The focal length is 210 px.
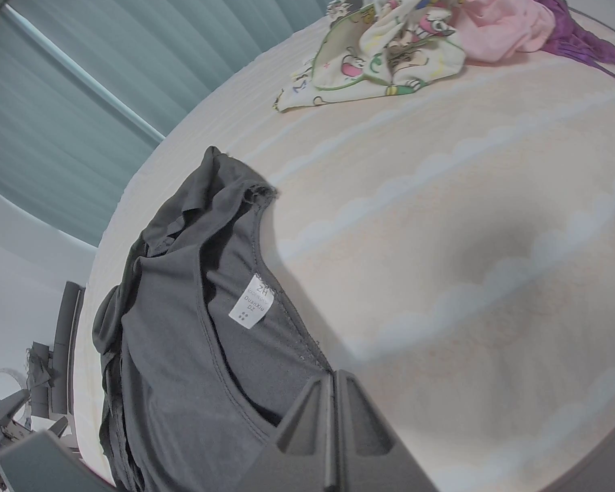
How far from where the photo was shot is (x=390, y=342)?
88 mm

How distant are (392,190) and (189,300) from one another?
180 mm

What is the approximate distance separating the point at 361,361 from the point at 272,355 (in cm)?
4.9

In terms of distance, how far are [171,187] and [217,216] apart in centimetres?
28.6

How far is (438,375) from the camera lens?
0.070 metres

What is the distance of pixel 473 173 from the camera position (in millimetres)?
99

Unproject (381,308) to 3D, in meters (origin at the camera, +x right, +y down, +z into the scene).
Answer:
(0.037, 0.031, 0.097)

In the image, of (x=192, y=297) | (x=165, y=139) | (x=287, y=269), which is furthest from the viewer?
(x=165, y=139)

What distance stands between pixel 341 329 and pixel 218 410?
0.103 meters

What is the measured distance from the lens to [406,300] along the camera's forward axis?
3.64 inches

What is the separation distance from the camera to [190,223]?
0.205 m

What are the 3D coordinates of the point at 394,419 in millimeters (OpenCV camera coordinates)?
(38, 78, 71)

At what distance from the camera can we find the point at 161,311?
188mm

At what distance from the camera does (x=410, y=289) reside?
0.307ft

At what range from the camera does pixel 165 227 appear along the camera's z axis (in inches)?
9.22

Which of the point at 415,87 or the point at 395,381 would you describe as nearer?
the point at 395,381

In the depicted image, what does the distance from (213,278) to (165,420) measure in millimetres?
141

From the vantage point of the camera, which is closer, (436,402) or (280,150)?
(436,402)

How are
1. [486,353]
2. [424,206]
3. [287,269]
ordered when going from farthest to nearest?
[287,269] → [424,206] → [486,353]

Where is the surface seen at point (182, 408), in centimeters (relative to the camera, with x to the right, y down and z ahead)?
(-10.5, 12.7, 12.6)

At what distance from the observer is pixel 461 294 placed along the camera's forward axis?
0.080 metres

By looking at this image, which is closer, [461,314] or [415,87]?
[461,314]
